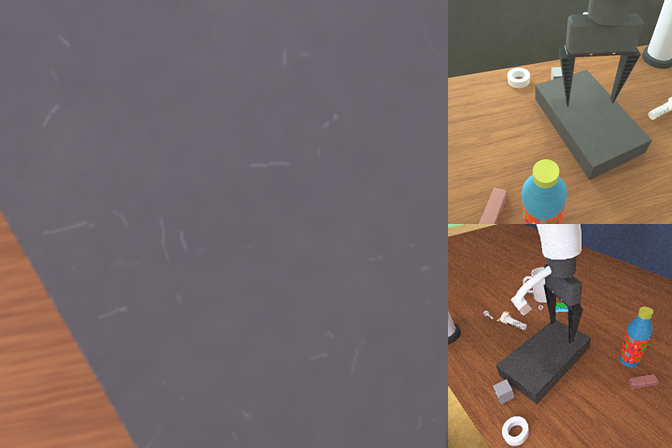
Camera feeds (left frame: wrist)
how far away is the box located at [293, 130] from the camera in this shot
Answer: 6.5 inches
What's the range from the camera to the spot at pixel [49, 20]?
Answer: 6.2 inches
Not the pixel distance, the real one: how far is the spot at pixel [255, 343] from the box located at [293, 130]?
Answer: 2.1 inches
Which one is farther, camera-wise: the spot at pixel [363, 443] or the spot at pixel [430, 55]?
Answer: the spot at pixel [363, 443]
